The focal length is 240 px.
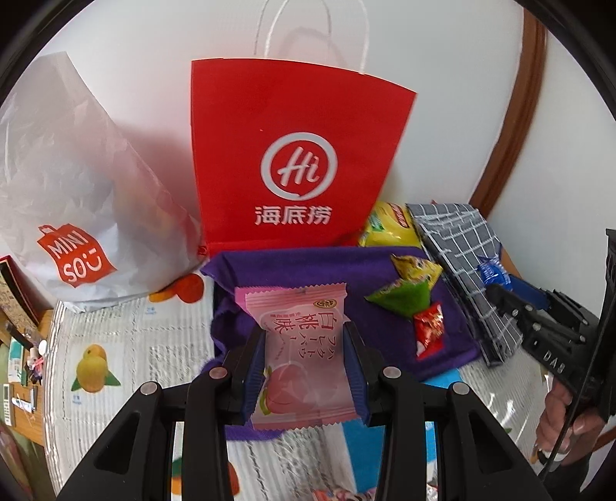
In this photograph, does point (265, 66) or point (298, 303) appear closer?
point (298, 303)

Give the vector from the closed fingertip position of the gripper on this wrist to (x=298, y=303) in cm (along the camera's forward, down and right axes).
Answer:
(-1.8, -1.8, -0.2)

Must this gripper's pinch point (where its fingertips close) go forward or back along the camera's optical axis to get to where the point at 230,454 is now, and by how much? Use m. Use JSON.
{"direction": "forward", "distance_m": 0.042}

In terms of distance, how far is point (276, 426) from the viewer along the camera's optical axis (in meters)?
0.090

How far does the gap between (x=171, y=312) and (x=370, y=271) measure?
0.292 meters

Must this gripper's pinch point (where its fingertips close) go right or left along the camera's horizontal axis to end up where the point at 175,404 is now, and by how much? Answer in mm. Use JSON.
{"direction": "left", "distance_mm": 42}

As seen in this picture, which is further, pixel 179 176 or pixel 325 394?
pixel 179 176

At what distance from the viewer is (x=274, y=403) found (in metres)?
0.091

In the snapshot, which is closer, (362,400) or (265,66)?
(362,400)

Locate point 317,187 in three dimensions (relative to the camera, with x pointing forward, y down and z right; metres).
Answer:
(0.265, -0.094, 0.016)

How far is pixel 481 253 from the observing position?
412mm

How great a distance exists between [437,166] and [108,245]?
603mm

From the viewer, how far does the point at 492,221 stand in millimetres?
522

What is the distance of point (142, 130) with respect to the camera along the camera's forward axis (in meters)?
0.231

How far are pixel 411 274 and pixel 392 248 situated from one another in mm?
67

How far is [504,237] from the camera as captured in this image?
1.611ft

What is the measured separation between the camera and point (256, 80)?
0.512 ft

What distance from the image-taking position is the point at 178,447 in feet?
0.526

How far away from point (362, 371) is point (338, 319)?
0.119 feet

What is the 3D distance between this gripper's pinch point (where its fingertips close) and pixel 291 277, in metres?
0.200

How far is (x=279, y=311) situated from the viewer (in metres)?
0.111

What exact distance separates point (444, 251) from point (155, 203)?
42.1 cm

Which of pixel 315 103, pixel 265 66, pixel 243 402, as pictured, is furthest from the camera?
pixel 315 103

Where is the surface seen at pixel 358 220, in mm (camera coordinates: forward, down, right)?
(319, -67, 76)

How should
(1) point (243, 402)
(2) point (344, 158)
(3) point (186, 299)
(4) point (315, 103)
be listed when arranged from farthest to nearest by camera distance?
(3) point (186, 299) > (2) point (344, 158) > (4) point (315, 103) > (1) point (243, 402)

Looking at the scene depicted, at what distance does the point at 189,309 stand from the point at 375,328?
0.243m

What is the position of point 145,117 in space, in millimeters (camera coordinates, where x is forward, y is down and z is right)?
(220, -206, -217)
